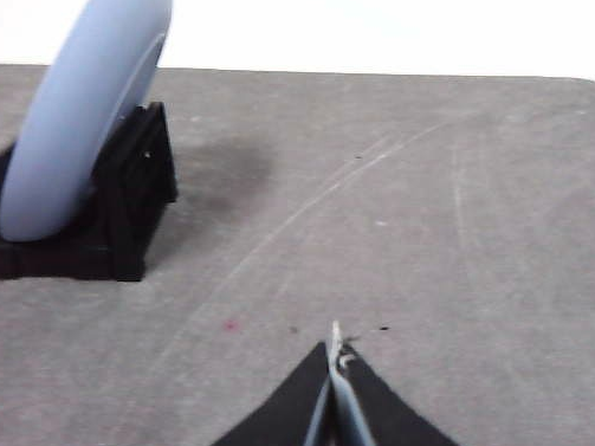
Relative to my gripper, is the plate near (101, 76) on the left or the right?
Left, no doubt.

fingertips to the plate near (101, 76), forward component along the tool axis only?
Roughly 0.158 m ahead of the tips.

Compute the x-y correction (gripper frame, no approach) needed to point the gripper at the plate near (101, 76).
It's 0.113 m left and 0.058 m up in the gripper's frame.

